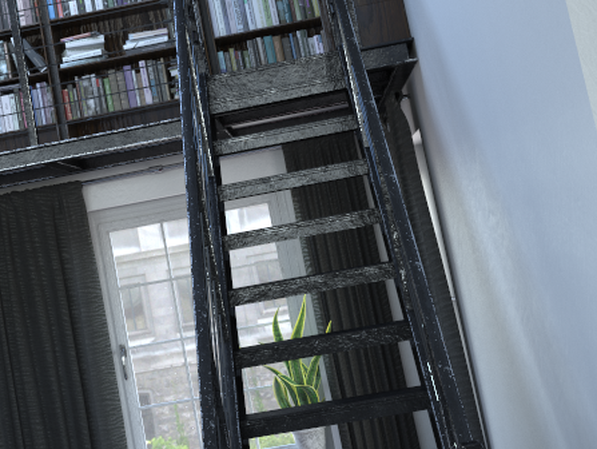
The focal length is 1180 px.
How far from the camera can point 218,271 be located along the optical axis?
3.81 meters

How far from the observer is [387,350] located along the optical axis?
660 cm

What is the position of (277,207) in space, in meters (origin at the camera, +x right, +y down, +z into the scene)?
(-0.12, -0.10, 6.87)

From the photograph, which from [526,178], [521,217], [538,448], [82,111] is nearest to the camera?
[526,178]

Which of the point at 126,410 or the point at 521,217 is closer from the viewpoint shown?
the point at 521,217

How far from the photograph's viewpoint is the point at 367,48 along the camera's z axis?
4661mm

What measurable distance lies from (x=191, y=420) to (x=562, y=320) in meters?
4.32

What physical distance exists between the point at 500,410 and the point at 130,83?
2986 millimetres

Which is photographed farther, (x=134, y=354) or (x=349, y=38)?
(x=134, y=354)

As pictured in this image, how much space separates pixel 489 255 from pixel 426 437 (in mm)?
3056

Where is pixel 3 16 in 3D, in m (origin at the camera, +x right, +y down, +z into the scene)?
(-1.67, -1.17, 6.53)

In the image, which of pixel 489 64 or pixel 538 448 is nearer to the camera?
pixel 489 64

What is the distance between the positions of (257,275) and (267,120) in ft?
3.00

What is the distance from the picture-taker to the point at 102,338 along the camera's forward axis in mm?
6685

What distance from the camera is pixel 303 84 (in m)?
4.53

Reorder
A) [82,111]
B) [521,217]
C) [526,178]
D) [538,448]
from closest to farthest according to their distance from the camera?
[526,178], [521,217], [538,448], [82,111]

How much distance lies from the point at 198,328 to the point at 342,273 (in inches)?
33.3

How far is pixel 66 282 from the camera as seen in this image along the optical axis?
6700 mm

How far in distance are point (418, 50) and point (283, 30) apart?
7.05 ft

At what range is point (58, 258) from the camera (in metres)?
6.65

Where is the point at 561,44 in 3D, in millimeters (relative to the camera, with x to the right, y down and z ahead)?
(485, -334, 2238)

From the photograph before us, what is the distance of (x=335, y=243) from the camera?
6664 mm

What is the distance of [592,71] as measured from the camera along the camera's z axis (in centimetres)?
213
